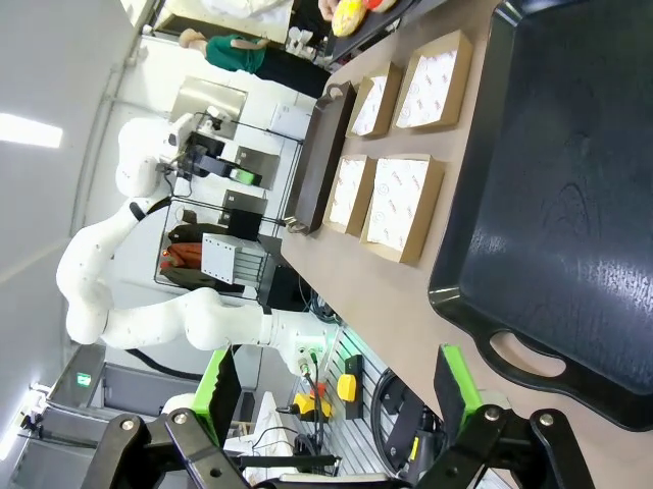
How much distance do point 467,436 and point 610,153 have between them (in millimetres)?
275

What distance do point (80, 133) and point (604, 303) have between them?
3.977 m

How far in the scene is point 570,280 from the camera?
10.05 inches

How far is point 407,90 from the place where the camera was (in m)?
0.545

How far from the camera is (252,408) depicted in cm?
440.1

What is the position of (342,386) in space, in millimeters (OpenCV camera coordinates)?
(34, 309, 821)

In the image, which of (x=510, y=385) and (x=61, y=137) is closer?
(x=510, y=385)

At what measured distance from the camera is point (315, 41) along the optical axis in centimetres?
252.4

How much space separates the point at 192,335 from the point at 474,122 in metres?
0.804

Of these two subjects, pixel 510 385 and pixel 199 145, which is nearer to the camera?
pixel 510 385

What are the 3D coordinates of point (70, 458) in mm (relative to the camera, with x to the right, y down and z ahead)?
(-2215, 1777, 2280)

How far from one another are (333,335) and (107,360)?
3.918 meters

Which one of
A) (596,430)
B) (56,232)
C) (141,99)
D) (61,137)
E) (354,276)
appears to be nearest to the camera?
(596,430)

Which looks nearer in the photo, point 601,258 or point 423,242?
point 601,258

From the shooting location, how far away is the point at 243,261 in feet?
6.683

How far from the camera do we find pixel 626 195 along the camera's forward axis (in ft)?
0.701

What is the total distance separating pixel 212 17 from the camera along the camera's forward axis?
374.7 cm

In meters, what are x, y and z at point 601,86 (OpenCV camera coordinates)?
(0.242, -0.148, 0.238)

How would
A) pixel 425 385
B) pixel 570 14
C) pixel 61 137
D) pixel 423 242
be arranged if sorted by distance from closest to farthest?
pixel 570 14 → pixel 425 385 → pixel 423 242 → pixel 61 137

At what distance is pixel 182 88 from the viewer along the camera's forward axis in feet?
12.324

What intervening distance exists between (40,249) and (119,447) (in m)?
3.597

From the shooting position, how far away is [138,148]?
0.702 meters

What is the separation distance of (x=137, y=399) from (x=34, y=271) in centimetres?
202.5
